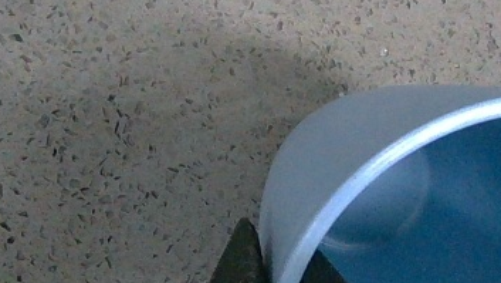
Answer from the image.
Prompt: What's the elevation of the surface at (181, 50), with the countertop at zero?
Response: Its height is 0.0 cm.

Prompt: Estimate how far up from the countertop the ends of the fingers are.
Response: The drop is 7.5 cm.

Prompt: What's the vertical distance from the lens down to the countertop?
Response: It's 16.7 cm up.

